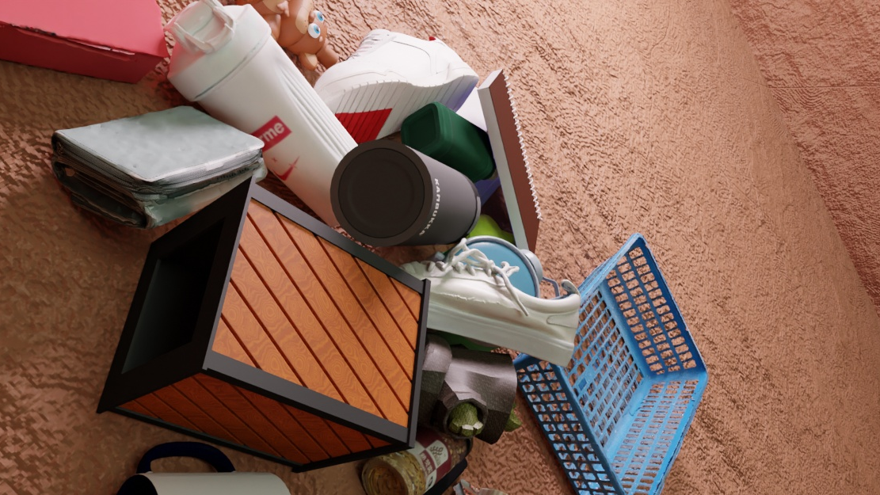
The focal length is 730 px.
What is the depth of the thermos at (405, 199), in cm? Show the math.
Edge pixels: (330, 195), (479, 195)
Real size parallel to the image plane: about 13.8 cm
Size in pixels = 479 - 330 = 149 px
Distance = focal length * real size / size in pixels = 730 * 13.8 / 149 = 67.6 cm
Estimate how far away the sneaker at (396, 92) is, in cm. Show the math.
Edge pixels: (347, 131), (445, 44)
Real size parallel to the image plane: about 14.4 cm
Size in pixels = sqrt((445 - 347)^2 + (131 - 44)^2) = 131 px
Distance = focal length * real size / size in pixels = 730 * 14.4 / 131 = 80.2 cm
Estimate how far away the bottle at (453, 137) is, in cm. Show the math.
Edge pixels: (404, 120), (495, 170)
Real size parallel to the image plane: about 11.8 cm
Size in pixels = sqrt((495 - 404)^2 + (170 - 120)^2) = 104 px
Distance = focal length * real size / size in pixels = 730 * 11.8 / 104 = 82.8 cm
